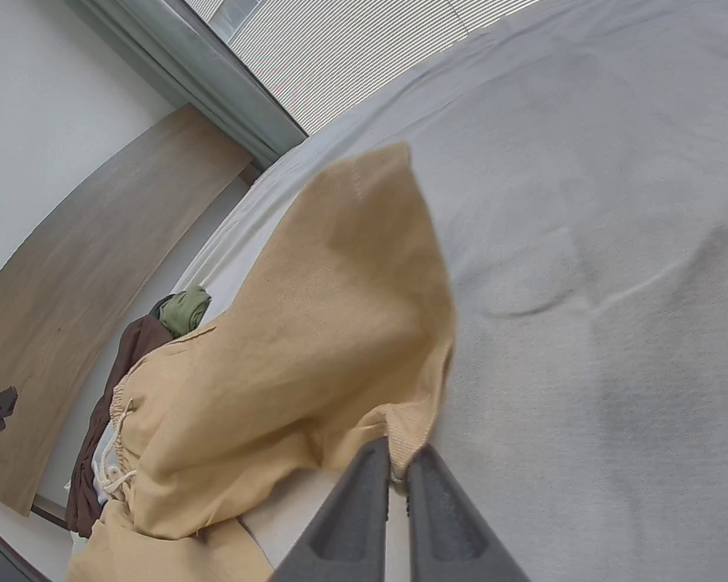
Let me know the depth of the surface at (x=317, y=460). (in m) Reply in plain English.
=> 0.125 m or so.
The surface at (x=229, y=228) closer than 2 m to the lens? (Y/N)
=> Y.
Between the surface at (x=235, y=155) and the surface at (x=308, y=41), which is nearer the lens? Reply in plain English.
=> The surface at (x=308, y=41) is the nearer one.
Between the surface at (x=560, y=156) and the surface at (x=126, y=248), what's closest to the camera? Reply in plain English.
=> I'd say the surface at (x=560, y=156).
